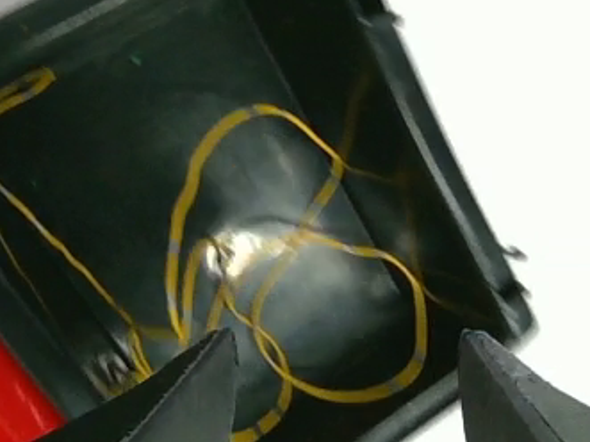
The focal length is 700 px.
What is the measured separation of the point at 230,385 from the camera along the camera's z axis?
0.472ft

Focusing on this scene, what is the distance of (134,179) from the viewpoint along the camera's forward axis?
0.24 meters

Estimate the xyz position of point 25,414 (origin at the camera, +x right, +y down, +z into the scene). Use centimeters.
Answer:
(-6.4, 4.6, 16.9)

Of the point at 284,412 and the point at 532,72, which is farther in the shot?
the point at 532,72

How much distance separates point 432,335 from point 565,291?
8.7 centimetres

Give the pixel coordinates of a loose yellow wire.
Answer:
(296, 271)

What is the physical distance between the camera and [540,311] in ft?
0.99

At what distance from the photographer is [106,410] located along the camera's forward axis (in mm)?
100

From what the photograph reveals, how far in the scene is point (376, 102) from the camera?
19.7cm

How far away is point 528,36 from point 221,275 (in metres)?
0.16

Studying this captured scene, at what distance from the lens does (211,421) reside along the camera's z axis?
12.5 centimetres

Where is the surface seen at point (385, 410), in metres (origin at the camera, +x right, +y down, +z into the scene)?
(0.032, 0.066, 0.239)

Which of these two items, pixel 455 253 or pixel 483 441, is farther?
pixel 455 253

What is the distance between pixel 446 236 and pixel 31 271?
0.13m

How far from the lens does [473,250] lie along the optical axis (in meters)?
0.20

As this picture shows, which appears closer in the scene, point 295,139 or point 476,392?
point 476,392

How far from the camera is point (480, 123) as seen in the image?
0.927 feet

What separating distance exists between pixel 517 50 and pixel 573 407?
21.8cm
